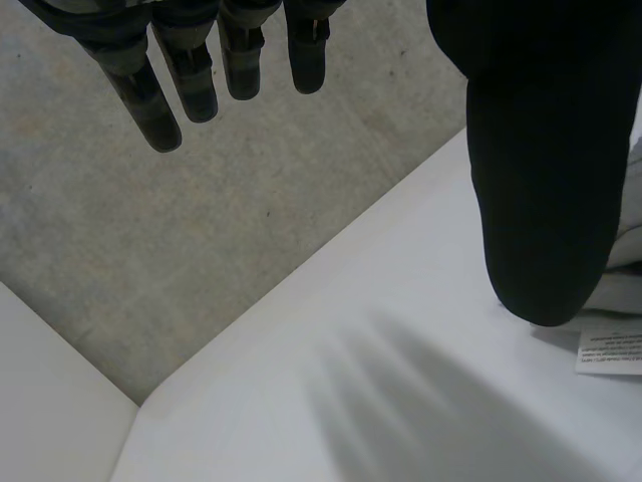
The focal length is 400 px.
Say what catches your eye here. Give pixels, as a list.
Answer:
- desk (301,401)

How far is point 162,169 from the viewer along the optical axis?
1.961ft

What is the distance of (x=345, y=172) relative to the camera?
663 millimetres

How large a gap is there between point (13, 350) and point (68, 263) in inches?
5.62

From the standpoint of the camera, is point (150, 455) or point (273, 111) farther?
point (273, 111)

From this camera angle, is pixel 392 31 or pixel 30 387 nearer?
pixel 30 387

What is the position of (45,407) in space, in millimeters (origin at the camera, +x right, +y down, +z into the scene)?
(-331, 195, 467)

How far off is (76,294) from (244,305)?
0.253 m

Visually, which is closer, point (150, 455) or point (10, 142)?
point (150, 455)

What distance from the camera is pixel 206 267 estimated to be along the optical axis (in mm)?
634

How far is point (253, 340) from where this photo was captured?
519 mm

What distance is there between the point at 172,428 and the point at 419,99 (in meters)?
0.618

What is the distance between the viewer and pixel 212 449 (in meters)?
0.359

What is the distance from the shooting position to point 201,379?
0.532 metres

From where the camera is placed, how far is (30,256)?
0.574 m

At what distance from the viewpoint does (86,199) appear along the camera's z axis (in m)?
0.580

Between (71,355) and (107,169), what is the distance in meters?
0.280

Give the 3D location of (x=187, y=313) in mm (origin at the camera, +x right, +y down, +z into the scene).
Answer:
(-219, 113, 638)
